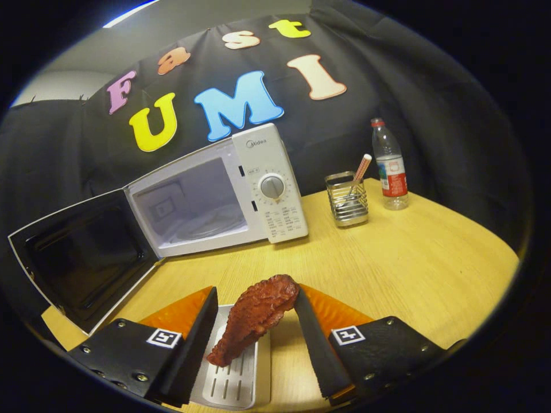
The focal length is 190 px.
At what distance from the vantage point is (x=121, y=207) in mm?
327

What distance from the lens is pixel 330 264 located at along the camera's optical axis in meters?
0.25

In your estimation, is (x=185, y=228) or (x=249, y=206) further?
(x=185, y=228)

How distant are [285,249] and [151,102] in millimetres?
1015

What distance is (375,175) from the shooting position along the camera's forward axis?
62.0cm

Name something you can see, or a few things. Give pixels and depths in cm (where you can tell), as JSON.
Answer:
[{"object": "wire cutlery holder", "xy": [347, 201]}, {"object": "clear water bottle", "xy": [390, 166]}, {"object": "white microwave", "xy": [276, 195], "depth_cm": 31.2}, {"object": "small slotted metal tray", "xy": [233, 385]}, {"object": "wooden table", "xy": [411, 264], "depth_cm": 18.3}]

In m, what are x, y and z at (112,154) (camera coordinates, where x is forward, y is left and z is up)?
(0.705, 0.883, 0.348)

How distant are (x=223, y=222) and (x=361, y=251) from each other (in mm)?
289

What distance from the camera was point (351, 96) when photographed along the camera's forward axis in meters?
0.56

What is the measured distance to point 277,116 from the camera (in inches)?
26.05

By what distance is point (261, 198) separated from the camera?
31.8 centimetres

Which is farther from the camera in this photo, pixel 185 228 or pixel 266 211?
pixel 185 228

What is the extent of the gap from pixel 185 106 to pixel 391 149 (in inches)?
32.76

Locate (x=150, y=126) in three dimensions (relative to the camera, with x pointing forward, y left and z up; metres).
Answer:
(0.697, 0.598, 0.467)

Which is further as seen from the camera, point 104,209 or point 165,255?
point 165,255

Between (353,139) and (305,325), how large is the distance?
0.68 metres

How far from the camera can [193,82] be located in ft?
2.11

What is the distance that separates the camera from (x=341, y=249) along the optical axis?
27.7 centimetres
